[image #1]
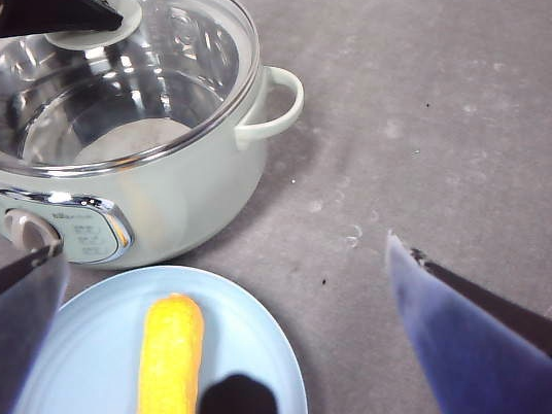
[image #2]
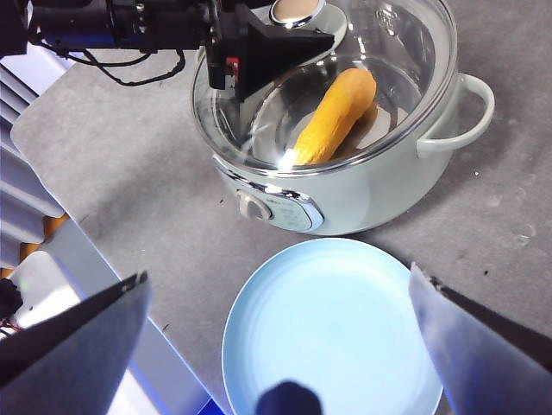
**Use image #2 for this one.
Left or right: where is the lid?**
right

